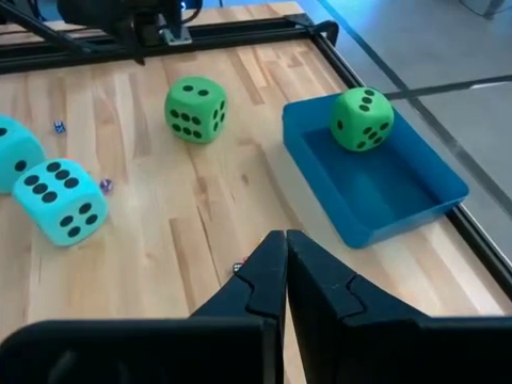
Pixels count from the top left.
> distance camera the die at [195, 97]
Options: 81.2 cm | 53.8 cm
53.8 cm
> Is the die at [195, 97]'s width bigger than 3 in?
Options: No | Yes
Yes
